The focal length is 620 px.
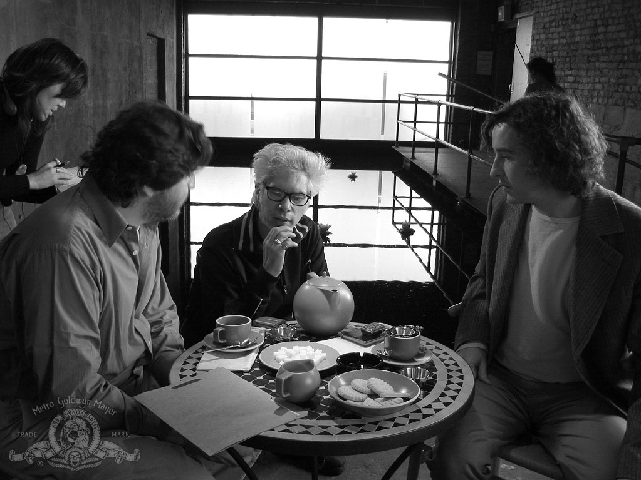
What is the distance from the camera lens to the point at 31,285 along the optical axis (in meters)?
1.25

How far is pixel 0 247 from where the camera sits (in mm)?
1324

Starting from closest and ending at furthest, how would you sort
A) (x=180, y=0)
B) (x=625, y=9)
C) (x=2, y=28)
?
(x=2, y=28)
(x=625, y=9)
(x=180, y=0)

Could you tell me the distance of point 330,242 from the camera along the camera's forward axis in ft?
14.7

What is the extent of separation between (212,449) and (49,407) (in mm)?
394

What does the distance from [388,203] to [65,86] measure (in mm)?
4006

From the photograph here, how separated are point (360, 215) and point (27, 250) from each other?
13.9ft

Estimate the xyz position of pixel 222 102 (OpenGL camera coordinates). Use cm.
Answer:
(-158, 221, -995)

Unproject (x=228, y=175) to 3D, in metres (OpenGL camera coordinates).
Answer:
(-1.13, 0.79, -7.64)

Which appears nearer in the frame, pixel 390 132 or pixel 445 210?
pixel 445 210

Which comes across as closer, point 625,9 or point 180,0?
point 625,9

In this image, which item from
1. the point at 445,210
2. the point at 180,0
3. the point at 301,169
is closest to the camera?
the point at 301,169

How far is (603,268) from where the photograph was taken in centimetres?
157

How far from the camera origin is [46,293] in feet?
4.10

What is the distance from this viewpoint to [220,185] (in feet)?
22.2

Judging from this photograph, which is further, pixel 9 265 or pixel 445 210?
pixel 445 210

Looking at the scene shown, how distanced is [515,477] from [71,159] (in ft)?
14.8

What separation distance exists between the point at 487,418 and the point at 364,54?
9.00 meters

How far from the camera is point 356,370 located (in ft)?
4.75

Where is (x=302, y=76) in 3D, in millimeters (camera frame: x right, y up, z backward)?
(-290, 2612, -9922)

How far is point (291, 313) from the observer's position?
2.34 m

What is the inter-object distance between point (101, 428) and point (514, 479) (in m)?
1.37

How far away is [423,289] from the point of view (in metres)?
3.51
